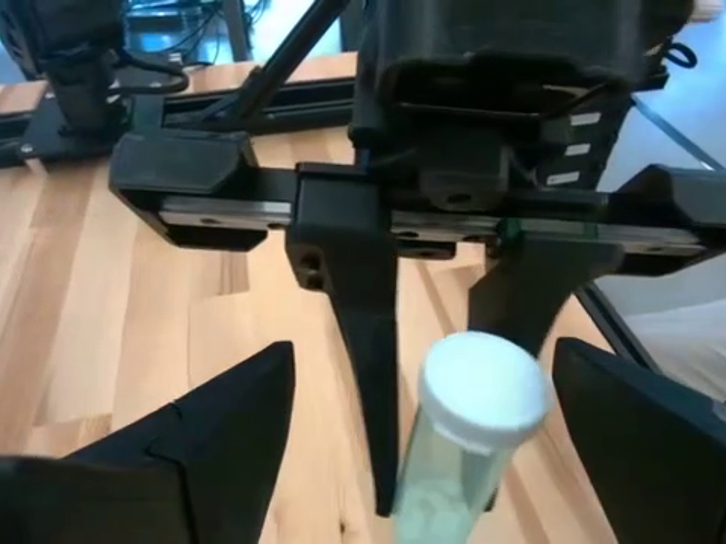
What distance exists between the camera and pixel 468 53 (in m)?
0.091

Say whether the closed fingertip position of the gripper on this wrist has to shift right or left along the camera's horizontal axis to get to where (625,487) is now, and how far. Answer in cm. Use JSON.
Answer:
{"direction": "right", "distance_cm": 3.0}

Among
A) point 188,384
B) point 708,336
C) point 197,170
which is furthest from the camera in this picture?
point 708,336

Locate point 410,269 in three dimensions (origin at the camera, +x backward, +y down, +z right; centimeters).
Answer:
(-37.5, -0.2, 3.7)

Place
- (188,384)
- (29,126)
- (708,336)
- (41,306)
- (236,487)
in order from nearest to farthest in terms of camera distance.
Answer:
(236,487) → (188,384) → (41,306) → (29,126) → (708,336)

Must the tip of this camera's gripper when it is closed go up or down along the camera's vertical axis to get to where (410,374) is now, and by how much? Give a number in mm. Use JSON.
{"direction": "down", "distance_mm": 45}

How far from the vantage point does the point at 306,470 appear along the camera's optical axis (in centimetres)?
26.9

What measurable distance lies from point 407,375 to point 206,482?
9.91 inches

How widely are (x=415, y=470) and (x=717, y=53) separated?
3.632m

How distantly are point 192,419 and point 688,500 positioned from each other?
0.069 meters

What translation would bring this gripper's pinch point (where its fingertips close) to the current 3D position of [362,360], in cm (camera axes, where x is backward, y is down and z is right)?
(-2.0, 0.3, -1.4)

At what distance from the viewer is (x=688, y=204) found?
0.126 metres

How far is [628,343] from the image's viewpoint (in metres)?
0.321

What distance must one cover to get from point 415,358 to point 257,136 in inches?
12.38

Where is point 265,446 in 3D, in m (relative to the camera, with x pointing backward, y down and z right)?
(-0.087, 0.031, -0.017)

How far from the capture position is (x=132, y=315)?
35.0 centimetres

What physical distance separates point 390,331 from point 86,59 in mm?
446

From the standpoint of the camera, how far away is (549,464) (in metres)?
0.267

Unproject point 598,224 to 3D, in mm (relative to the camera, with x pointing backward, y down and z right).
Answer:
(-142, -14, 69)

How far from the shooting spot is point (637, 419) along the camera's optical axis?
0.246ft

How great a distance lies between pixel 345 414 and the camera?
292 millimetres

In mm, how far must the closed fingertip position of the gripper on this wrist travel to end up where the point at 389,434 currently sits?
31

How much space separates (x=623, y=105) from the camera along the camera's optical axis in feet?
1.930

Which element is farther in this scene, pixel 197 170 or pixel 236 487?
pixel 197 170

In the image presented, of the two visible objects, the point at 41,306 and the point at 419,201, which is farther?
the point at 41,306

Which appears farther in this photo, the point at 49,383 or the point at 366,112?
the point at 49,383

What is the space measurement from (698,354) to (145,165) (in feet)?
2.290
